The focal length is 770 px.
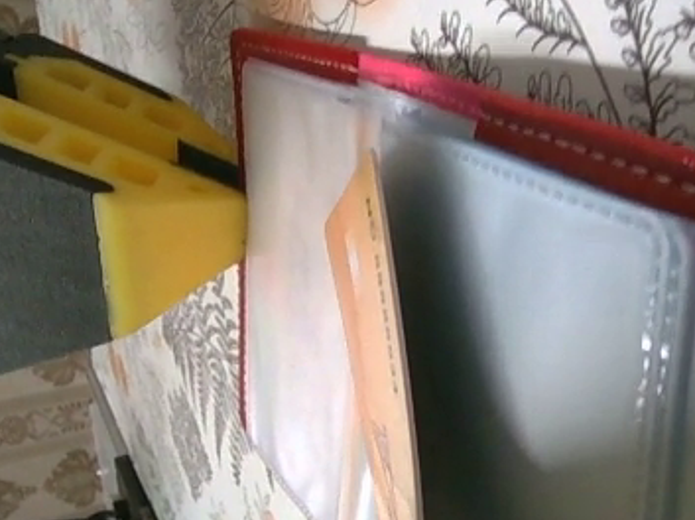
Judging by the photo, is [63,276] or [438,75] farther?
[63,276]

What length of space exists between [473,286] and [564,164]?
0.022 meters

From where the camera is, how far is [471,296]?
10.2 centimetres

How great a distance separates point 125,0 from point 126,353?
241mm

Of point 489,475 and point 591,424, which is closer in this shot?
point 591,424

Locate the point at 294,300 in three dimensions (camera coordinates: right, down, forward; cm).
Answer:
(-1.1, 0.9, 16.3)

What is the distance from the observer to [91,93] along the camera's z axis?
0.191 metres

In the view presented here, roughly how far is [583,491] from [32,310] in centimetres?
12.6

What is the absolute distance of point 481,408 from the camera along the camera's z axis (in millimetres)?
103

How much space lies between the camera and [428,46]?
0.114 m

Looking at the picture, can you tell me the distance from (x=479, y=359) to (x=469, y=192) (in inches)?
0.88

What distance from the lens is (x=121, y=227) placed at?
159 mm

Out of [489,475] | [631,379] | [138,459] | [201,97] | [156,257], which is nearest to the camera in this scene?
[631,379]

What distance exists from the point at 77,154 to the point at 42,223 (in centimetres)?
2.0

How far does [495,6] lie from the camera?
0.098 meters

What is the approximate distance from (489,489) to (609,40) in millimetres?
60

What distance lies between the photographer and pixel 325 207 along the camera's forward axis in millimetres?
143

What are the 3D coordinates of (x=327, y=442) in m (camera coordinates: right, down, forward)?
(-0.004, 0.037, 0.158)

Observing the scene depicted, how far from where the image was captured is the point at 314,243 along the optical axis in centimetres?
15.0

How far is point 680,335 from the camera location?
70 millimetres

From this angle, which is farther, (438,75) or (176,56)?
(176,56)

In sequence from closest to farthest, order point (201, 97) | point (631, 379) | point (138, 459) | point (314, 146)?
1. point (631, 379)
2. point (314, 146)
3. point (201, 97)
4. point (138, 459)

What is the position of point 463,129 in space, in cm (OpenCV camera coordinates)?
(1.6, -1.8, 10.4)
